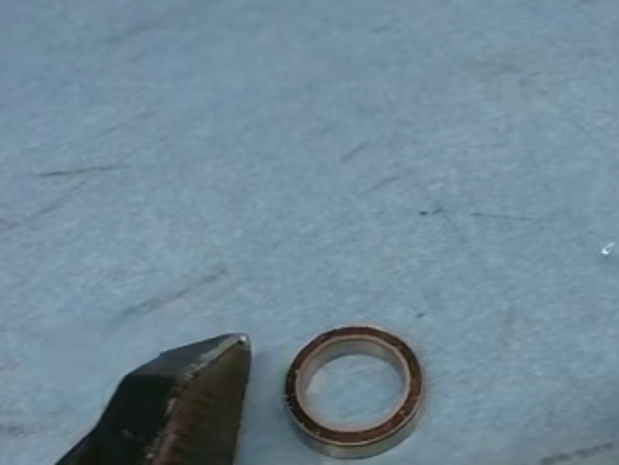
lens-to-point at (x=261, y=166) distance: 14.2 cm.
the point at (x=234, y=26) distance from viewpoint: 17.8 cm.
front-most of the point at (x=471, y=368), the point at (x=318, y=243): The point at (x=471, y=368).
lens-to-point at (x=41, y=374) distance: 11.4 cm.
the point at (x=338, y=405) camera distance: 10.3 cm.
measured depth of the point at (x=592, y=28): 16.0 cm.
the point at (x=338, y=405)–the point at (x=318, y=243) distance: 3.2 cm.
